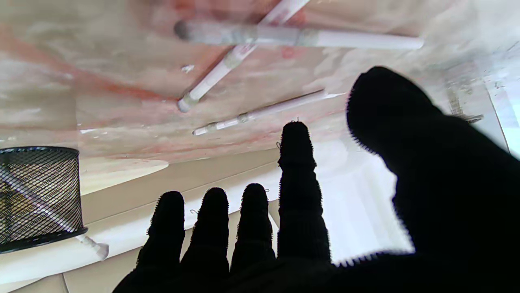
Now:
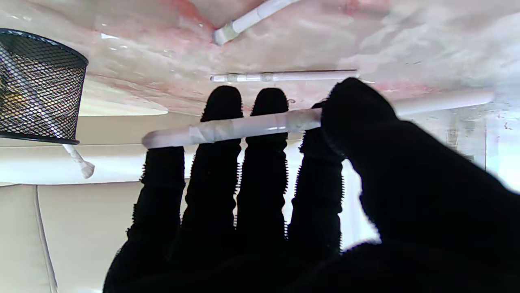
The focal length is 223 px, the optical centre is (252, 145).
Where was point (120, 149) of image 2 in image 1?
[132, 215]
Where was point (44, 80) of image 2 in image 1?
[41, 181]
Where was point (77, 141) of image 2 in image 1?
[86, 229]
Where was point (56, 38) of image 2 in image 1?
[43, 144]
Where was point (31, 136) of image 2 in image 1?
[40, 239]
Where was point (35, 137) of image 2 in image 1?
[44, 240]
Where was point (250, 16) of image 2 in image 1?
[201, 86]
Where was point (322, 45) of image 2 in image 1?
[280, 82]
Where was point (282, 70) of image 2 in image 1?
[255, 108]
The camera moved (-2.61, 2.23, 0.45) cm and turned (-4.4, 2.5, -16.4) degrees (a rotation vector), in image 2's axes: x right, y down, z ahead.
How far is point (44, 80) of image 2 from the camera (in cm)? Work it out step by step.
Same point in image 1: (41, 181)
Lens distortion: small
Corrected for the turn = (41, 181) rotated by (4.4, -2.5, 16.4) degrees = (22, 100)
Shift in x = 22 - 44 = -22 px
Pixels from centre = 22 - 252 = -230 px
Depth = (focal length * move right - pixels from centre * move ahead) / shift = (223 * (-2.61) - (-230) * 0.45) / (-22) = (-582.03 - (-103.5)) / (-22) = -478.53 / (-22) = 21.8 cm
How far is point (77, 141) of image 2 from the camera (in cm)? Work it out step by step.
Same point in image 1: (86, 229)
Lens distortion: small
Corrected for the turn = (86, 229) rotated by (4.4, -2.5, 16.4) degrees = (58, 161)
Shift in y = 161 - 141 = 20 px
Pixels from centre = 161 - 145 = 16 px
Depth = (focal length * move down - pixels from centre * move ahead) / shift = (223 * 2.23 - 16 * 0.45) / 20 = (497.29 - 7.2) / 20 = 490.09 / 20 = 24.5 cm
